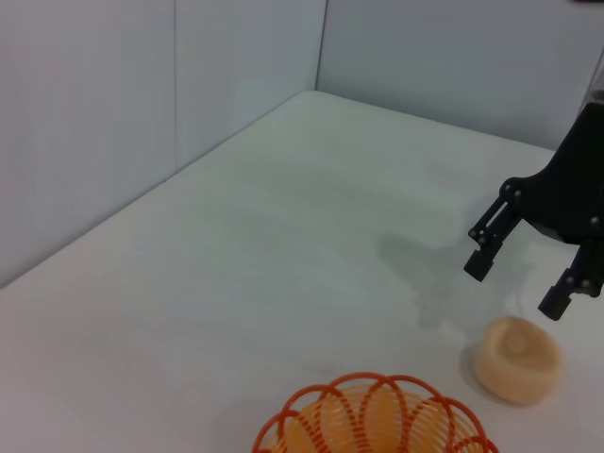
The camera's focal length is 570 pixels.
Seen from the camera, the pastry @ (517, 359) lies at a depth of 42.0 centimeters.
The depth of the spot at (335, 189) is 64.9 centimeters.
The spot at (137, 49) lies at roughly 50.3 centimeters from the camera.
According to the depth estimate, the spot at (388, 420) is 33.8 centimeters from the camera.
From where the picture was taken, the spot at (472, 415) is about 33.3 centimeters away.
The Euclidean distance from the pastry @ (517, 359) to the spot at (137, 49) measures 39.8 centimeters.
